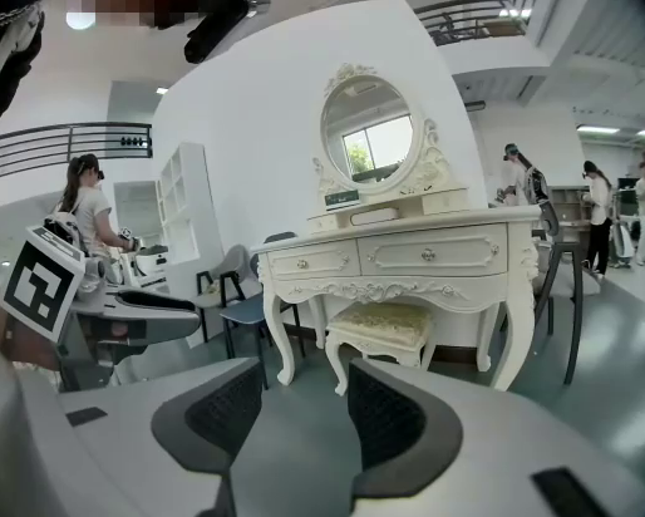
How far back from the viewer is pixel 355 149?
2.661 feet

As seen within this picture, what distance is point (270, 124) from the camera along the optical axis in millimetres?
993

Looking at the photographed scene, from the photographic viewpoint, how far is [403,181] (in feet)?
2.375

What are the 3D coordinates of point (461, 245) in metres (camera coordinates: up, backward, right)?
(0.030, -0.376, 0.310)

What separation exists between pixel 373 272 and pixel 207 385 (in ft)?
1.643

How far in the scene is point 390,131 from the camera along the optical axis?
0.716m

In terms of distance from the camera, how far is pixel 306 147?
91.4 cm

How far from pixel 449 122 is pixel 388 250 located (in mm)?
622

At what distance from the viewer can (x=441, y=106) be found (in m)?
0.577

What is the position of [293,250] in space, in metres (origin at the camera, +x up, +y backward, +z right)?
(0.028, -0.640, -0.101)

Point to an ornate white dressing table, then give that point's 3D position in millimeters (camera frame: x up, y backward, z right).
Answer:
(403, 252), at (14, -460, 204)

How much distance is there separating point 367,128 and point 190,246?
1955 millimetres

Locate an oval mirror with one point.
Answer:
[368, 131]

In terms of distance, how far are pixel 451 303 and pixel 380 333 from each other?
9.01 inches

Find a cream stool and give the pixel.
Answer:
(382,331)

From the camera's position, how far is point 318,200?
0.953 meters

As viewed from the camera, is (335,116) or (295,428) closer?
(295,428)

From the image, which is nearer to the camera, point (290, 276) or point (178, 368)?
point (290, 276)

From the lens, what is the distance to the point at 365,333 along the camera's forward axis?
57.9 cm
